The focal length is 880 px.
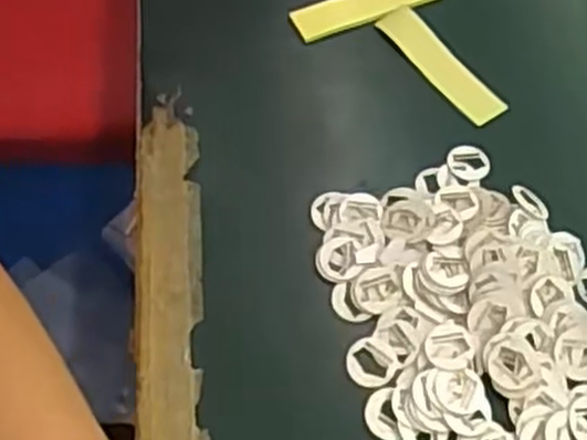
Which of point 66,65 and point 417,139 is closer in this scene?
point 417,139

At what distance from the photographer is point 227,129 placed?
1.245 ft

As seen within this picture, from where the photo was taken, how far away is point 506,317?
325mm

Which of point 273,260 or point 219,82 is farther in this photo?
point 219,82

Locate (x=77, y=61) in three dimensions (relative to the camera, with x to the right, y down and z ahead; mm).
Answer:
(-247, -186, 1026)

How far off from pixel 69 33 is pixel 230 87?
2.217ft

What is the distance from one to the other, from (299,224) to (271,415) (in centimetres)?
7.8

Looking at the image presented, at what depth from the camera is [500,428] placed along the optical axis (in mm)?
310

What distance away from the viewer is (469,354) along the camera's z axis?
0.32m

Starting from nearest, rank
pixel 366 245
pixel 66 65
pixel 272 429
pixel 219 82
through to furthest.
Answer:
pixel 272 429
pixel 366 245
pixel 219 82
pixel 66 65

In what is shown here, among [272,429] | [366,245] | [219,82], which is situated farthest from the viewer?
[219,82]

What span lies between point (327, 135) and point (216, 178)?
0.05 meters

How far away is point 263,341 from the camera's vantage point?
328 mm

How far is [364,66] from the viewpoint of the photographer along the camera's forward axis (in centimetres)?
40.2

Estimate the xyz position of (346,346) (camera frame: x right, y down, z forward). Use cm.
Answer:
(2.0, 4.5, 32.7)

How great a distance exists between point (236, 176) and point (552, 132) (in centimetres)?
13.7

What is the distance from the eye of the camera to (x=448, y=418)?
1.019ft

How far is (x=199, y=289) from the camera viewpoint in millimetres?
344

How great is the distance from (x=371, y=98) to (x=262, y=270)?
95mm

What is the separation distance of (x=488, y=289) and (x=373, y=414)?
0.06 metres

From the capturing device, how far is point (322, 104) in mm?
384

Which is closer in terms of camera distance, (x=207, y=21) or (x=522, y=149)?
(x=522, y=149)

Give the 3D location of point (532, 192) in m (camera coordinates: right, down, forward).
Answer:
(0.098, -0.011, 0.354)
